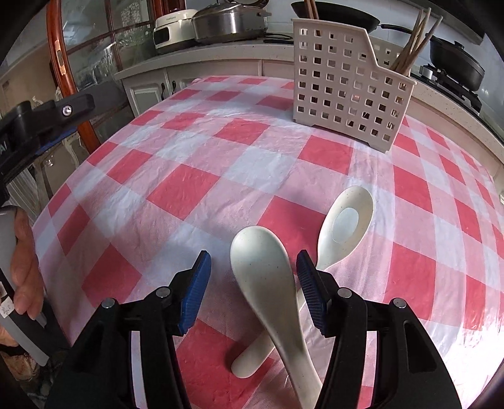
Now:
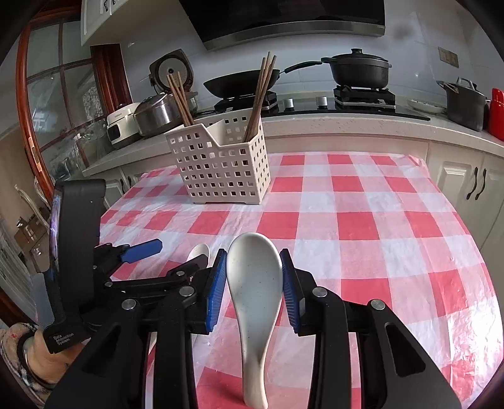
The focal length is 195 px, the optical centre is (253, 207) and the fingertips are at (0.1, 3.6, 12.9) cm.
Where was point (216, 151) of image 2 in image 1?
[368, 69]
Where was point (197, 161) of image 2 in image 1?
[332, 70]
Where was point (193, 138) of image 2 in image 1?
[340, 40]
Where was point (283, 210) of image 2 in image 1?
[411, 171]
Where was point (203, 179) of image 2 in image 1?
[328, 95]
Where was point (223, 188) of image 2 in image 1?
[351, 117]
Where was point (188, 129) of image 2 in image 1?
[338, 26]
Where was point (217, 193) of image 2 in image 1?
[339, 118]
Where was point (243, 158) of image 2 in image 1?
[399, 94]
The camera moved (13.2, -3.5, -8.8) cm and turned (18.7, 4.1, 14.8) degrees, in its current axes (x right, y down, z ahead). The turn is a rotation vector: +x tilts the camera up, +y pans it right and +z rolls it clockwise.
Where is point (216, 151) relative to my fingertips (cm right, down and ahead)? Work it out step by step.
In image 1: (368, 69)
Lens distortion: too large to triangulate
Depth ≈ 28.1 cm
Right of the camera ≈ -5.6 cm
Down from the camera ≈ -8.5 cm
Offset = (right, down, depth) - fingertips = (-5.6, -8.5, 28.1) - (0.1, 3.6, 12.9) = (-5.7, -12.1, 15.2) cm
Between the fingers? no
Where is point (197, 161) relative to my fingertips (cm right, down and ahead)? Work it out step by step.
In image 1: (332, 70)
Lens distortion: too large to triangulate
Depth ≈ 30.4 cm
Right of the camera ≈ -9.1 cm
Down from the camera ≈ -7.6 cm
Offset = (right, down, depth) - fingertips = (-9.1, -7.6, 30.4) - (0.1, 3.6, 12.9) = (-9.2, -11.2, 17.5) cm
Between the fingers? no
